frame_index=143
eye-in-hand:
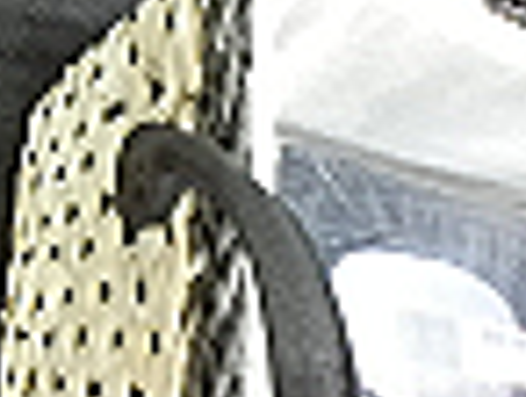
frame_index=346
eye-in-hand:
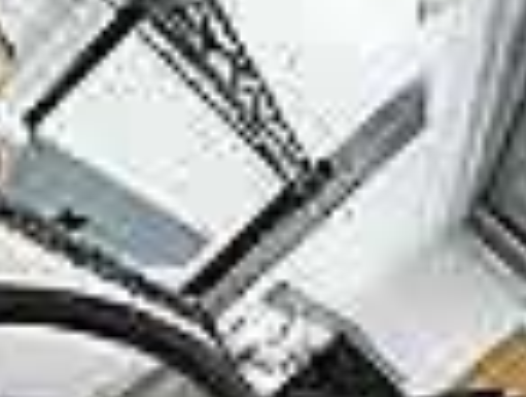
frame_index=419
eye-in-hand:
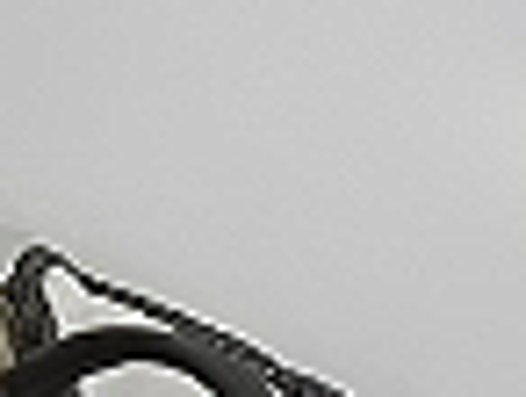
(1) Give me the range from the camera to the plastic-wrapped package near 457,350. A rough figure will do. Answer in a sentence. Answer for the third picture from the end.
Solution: The depth of the plastic-wrapped package near 457,350 is 341 mm.
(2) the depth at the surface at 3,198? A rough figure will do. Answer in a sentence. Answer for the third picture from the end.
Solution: The range from the camera to the surface at 3,198 is 289 mm.
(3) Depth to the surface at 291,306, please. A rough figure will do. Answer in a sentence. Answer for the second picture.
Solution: The estimated depth of the surface at 291,306 from the camera is 2901 mm.
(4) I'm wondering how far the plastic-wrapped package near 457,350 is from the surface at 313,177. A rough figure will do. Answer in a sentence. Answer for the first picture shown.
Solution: The surface at 313,177 and the plastic-wrapped package near 457,350 are 124 mm apart.
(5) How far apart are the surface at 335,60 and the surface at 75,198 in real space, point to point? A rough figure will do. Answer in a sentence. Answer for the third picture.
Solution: As the crow flies, the surface at 335,60 to the surface at 75,198 is 178 mm.
